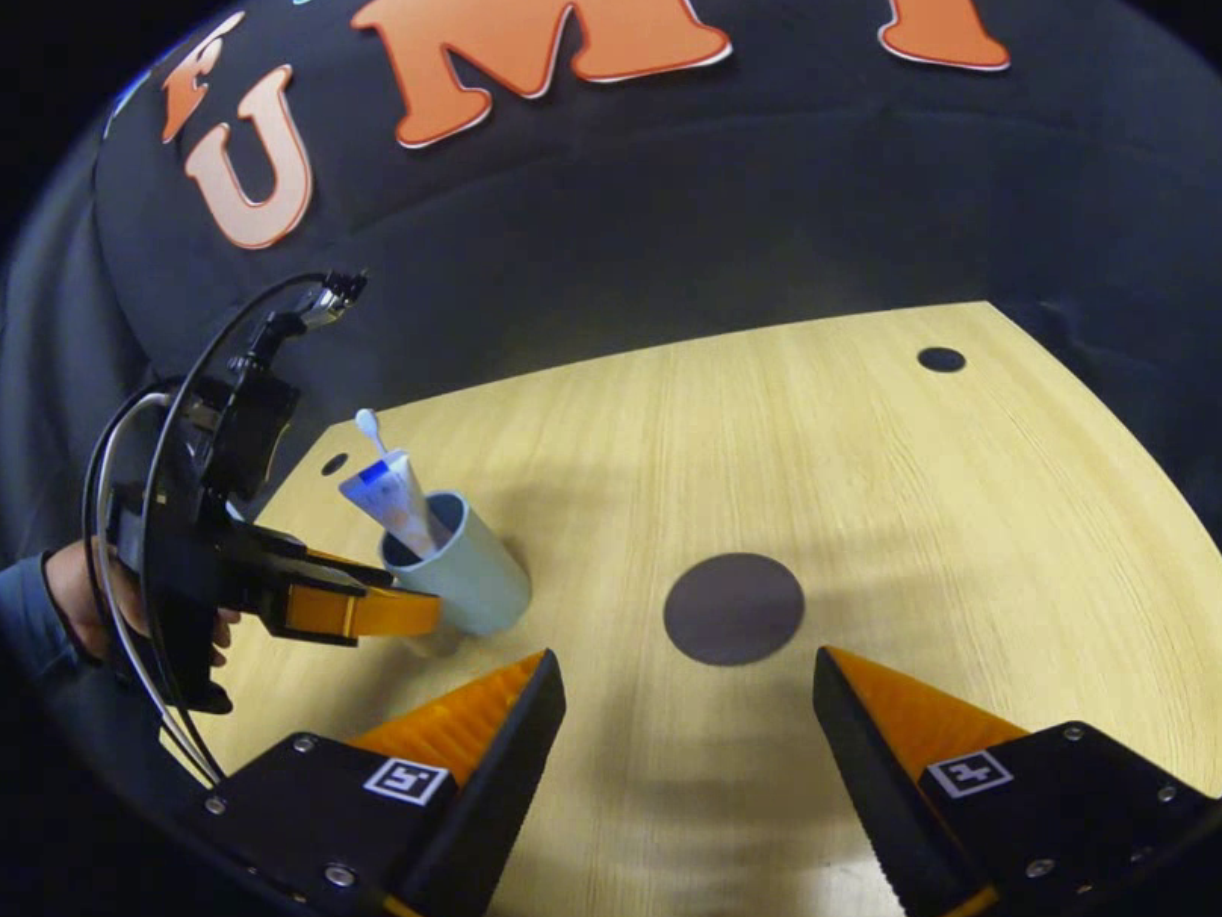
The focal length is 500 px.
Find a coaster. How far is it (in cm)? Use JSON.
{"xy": [732, 607], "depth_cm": 30.0}
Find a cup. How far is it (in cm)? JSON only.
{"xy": [469, 574], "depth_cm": 30.0}
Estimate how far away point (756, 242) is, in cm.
48.2
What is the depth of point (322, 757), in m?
0.066
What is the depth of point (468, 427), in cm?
60.6
